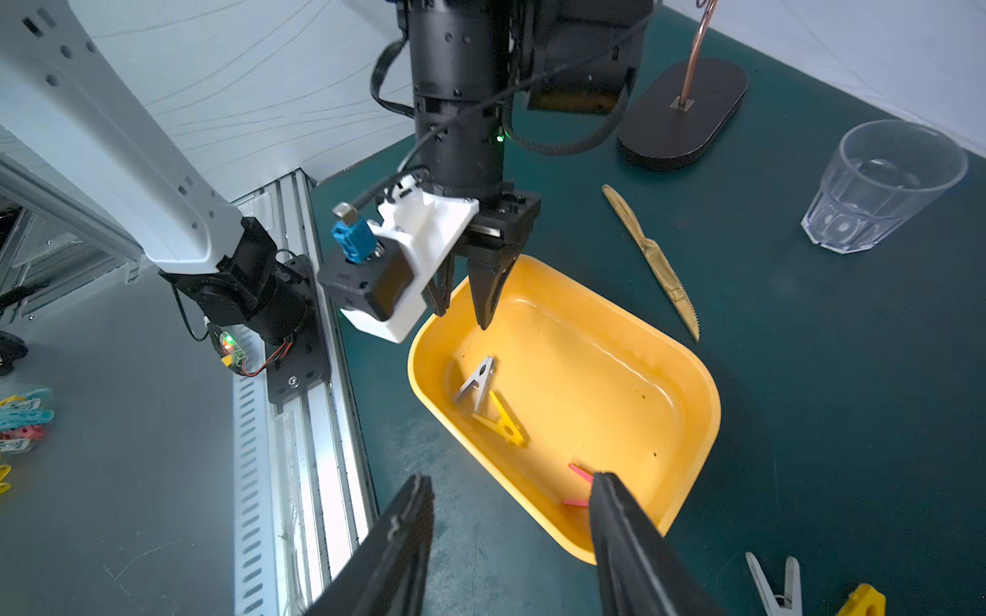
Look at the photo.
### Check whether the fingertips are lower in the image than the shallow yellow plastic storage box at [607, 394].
yes

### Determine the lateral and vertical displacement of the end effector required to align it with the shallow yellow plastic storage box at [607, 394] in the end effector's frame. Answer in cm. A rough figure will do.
right: 10; down: 14

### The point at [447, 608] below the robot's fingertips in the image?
yes

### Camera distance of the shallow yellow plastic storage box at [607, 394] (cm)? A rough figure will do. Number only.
34

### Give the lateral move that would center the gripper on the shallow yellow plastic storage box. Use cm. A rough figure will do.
right: 10

